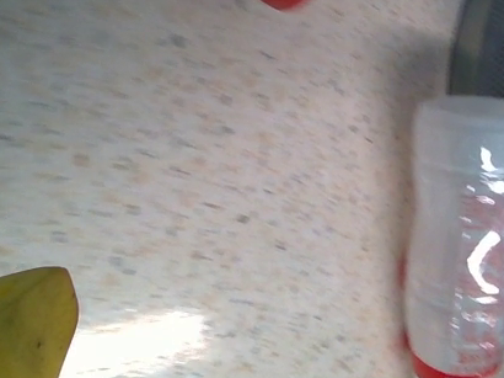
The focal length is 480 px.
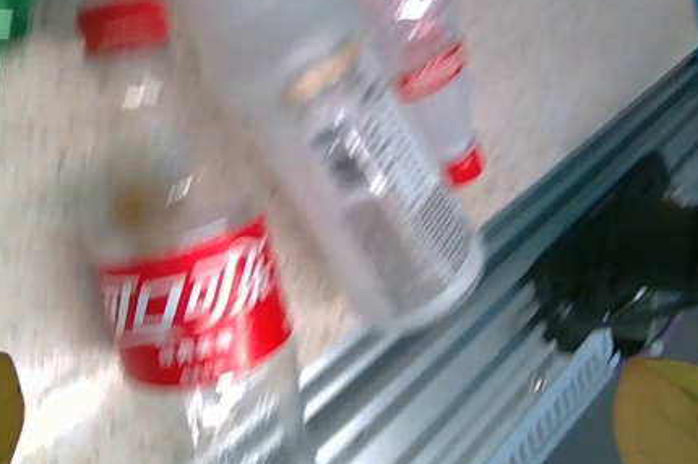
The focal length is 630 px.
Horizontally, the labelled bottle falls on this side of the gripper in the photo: left
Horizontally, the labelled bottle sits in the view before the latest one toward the right.
